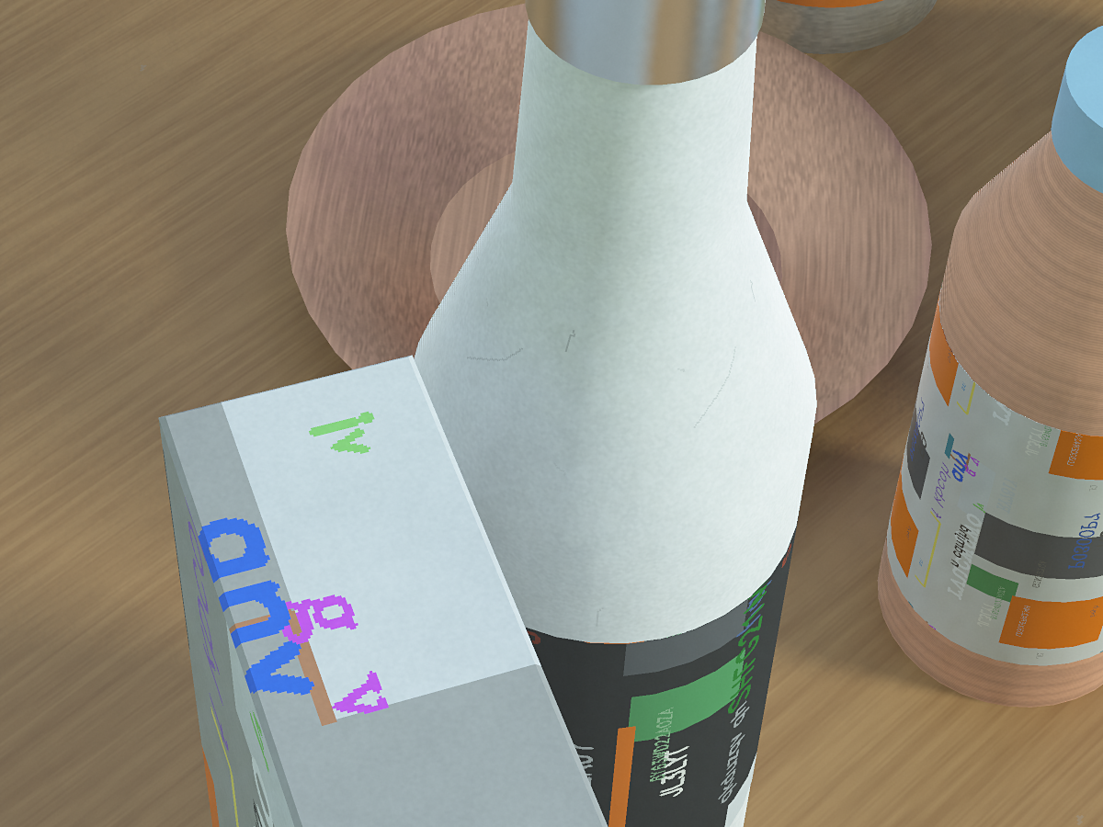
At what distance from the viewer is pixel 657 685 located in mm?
400

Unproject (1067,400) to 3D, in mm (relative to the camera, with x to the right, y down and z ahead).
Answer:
(88, -2, 449)

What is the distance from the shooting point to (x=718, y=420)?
0.365 metres

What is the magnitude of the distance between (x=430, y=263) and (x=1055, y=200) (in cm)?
18.4

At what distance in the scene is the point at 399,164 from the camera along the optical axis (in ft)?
1.948

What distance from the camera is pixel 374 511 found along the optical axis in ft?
1.104

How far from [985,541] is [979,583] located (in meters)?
0.013

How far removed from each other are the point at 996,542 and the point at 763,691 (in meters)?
0.073

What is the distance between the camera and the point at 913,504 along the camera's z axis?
0.502m

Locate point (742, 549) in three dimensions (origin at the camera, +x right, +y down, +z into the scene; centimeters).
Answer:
(2.8, 2.0, 38.2)

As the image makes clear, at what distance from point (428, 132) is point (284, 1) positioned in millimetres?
66

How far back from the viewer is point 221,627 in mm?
333

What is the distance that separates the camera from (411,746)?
1.033 ft

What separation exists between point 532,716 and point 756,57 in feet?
1.049

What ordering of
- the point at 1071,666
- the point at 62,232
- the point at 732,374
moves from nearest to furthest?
the point at 732,374 < the point at 1071,666 < the point at 62,232

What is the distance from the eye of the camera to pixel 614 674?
1.298 ft

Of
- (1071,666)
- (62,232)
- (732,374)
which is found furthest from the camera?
(62,232)

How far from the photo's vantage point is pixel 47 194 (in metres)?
0.599

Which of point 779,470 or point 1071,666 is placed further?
point 1071,666

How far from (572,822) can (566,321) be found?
7.5 centimetres

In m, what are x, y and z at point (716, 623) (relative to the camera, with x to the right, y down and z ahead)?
(0.025, 0.031, 0.394)

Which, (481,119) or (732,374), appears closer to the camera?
(732,374)

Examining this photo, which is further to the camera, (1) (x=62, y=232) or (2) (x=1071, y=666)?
(1) (x=62, y=232)
